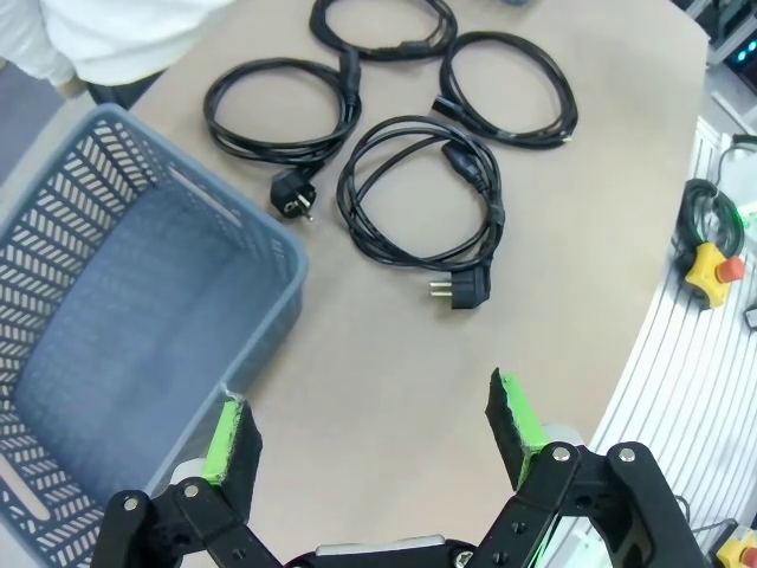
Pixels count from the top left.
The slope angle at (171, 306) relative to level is 1°.
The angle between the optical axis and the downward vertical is 14°.
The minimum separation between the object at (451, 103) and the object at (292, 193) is 7.5 cm.
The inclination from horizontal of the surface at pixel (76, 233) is 88°.
